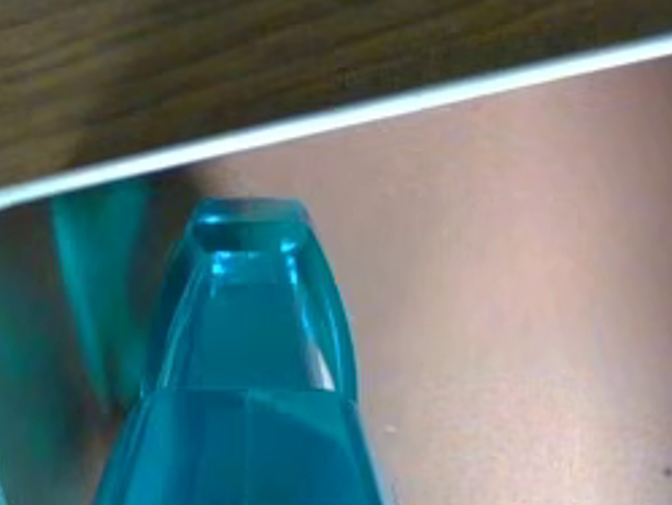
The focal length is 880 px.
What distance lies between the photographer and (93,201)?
199 mm

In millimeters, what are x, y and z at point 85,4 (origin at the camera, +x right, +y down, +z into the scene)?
(-57, -56, 199)

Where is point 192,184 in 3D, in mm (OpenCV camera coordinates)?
(-33, -15, 201)

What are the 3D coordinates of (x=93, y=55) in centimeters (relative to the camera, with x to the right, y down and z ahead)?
(-5.6, -4.5, 20.0)

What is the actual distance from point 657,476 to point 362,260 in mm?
89

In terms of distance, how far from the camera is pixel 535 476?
214mm

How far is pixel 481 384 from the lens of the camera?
21.1 centimetres

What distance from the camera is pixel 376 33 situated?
202 millimetres

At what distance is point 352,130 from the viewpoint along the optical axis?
0.202m

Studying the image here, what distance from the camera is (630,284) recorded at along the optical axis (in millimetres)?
210

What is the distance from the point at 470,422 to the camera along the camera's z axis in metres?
0.212

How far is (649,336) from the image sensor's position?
0.211 metres

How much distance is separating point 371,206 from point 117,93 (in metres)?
0.064

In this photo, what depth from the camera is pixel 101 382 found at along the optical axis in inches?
8.03

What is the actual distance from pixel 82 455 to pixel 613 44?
15.2 centimetres

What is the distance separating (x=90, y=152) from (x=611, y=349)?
0.427 ft
